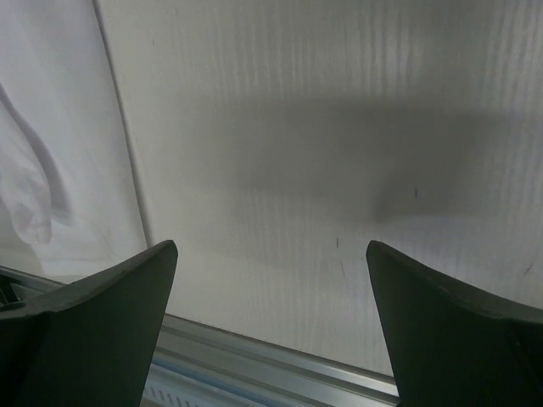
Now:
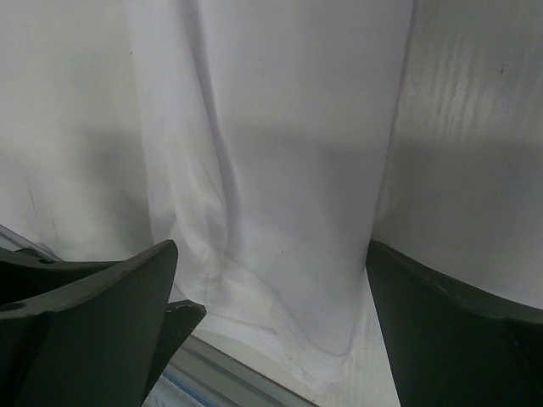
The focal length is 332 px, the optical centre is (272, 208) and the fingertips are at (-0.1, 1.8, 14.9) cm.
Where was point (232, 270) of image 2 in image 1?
[69, 219]
